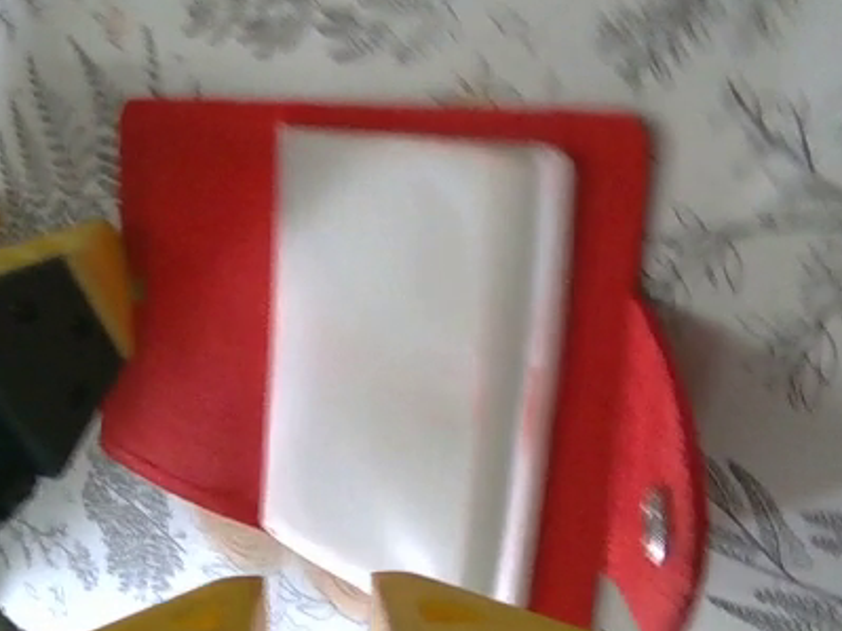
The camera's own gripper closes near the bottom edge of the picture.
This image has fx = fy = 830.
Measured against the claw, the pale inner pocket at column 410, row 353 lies right.
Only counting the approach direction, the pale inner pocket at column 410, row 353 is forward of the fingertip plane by 7 cm.
